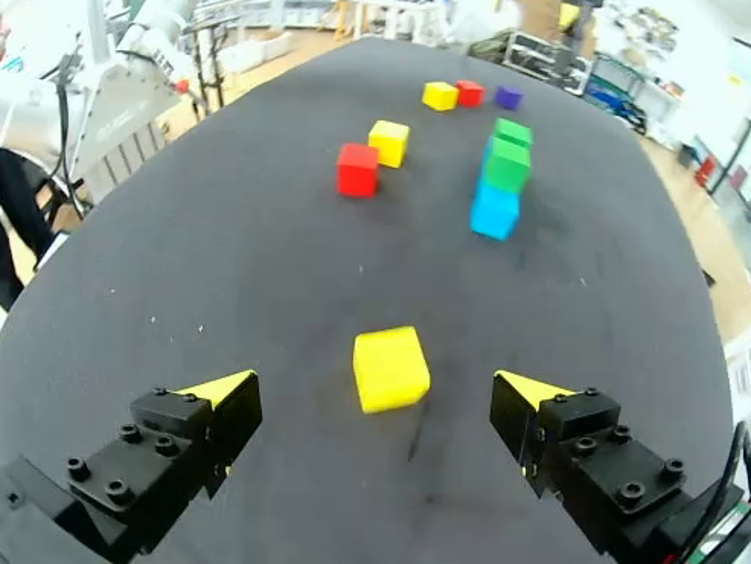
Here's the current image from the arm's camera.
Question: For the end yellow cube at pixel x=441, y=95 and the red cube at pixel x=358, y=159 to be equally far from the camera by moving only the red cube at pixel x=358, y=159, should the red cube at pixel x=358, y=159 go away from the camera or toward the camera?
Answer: away from the camera

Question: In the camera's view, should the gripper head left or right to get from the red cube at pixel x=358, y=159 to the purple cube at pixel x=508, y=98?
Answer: right

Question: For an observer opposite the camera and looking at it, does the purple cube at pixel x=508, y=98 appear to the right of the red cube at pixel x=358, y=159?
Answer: no

